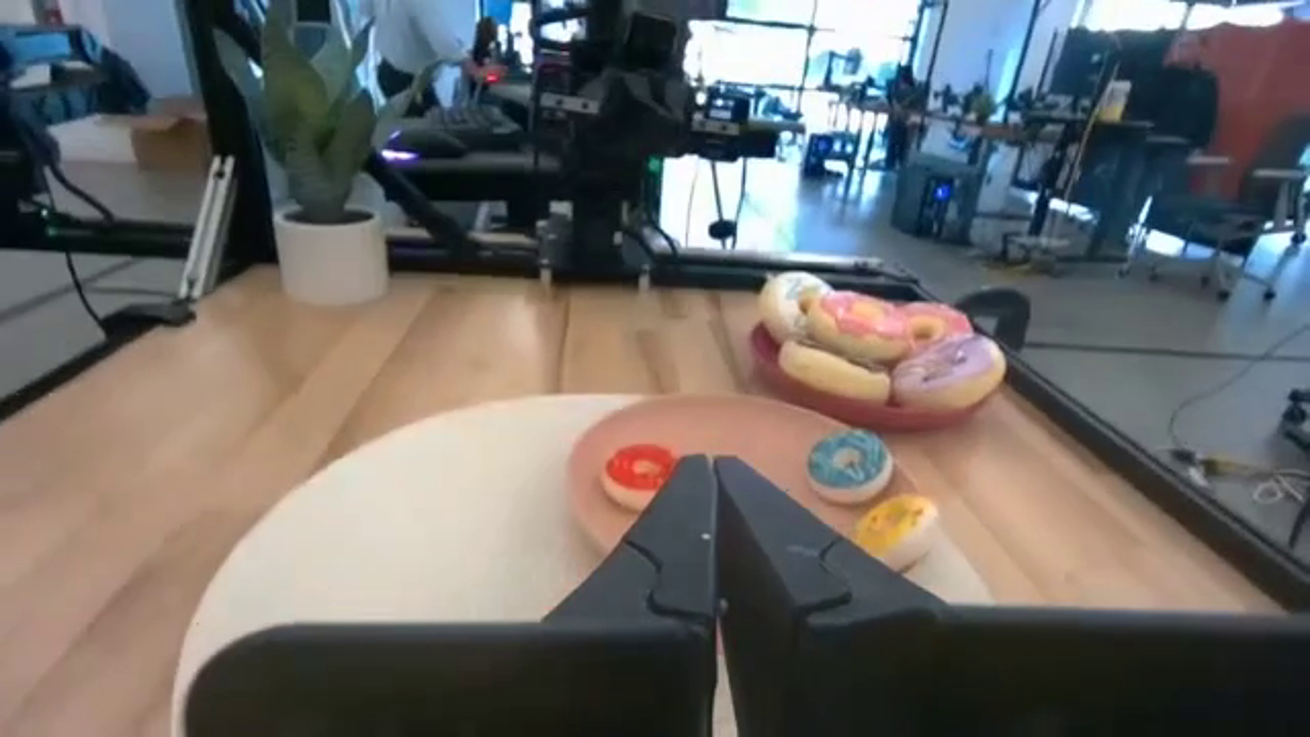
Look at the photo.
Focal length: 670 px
**How wide does the blue donut at pixel (848,457) measure? Roughly is fine. Spell it out.**
Four centimetres.

**Find the distance between the salmon-pink plate at pixel (752,428) and the camera. Roughly is fine. Spell it out.**
Forty-four centimetres.

**What distance is the blue donut at pixel (848,457) from the camera at? Roughly is fine. Spell it out.**
Thirty-eight centimetres.

**How far from the yellow donut at pixel (825,371) is the blue donut at pixel (848,457)? Roughly is fine. Spell it out.**
Ten centimetres.

